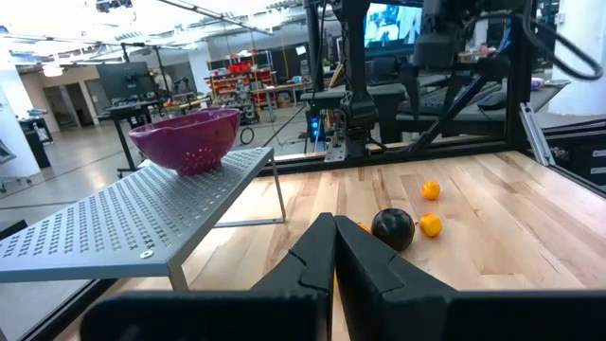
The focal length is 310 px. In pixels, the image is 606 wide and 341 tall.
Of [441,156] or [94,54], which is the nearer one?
[441,156]

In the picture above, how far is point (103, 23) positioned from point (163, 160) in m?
4.88

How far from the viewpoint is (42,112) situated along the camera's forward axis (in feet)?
14.22

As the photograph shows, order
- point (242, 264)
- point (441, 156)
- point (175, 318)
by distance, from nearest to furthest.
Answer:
point (175, 318) < point (242, 264) < point (441, 156)

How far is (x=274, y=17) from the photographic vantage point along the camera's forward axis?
4268mm

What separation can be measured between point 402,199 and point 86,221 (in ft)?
1.52

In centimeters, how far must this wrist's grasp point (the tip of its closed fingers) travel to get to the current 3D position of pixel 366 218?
41.4

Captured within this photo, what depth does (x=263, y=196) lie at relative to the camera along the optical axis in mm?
658

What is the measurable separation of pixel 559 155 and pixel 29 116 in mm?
5476

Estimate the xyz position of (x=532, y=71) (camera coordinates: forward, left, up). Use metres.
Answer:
(0.657, -0.491, 0.221)

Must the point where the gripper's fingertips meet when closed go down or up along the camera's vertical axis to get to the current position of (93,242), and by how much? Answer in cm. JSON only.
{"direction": "down", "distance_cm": 4.3}

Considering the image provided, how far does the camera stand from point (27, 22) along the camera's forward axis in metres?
3.99

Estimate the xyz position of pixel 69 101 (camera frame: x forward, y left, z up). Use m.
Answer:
(4.546, 3.539, 1.073)

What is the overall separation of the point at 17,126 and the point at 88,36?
57.77 inches

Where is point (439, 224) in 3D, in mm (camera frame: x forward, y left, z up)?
(425, -186, -70)

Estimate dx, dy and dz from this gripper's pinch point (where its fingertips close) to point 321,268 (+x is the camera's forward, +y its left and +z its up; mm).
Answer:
(-42, 7, -2)

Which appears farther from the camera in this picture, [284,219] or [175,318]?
[284,219]

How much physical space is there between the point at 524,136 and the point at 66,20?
5.33 metres

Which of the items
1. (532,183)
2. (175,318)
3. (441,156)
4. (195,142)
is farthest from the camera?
(441,156)

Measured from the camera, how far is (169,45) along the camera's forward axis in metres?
4.25

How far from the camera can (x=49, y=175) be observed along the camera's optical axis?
12.209 ft

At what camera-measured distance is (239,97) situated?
14.394 feet

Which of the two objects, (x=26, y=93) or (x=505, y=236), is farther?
(x=26, y=93)

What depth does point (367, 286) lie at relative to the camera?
68 millimetres

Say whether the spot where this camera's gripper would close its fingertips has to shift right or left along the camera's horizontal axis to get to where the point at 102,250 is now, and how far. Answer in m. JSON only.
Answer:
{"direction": "left", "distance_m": 0.181}

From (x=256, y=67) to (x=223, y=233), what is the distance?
4.16m

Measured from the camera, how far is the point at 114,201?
36.6 centimetres
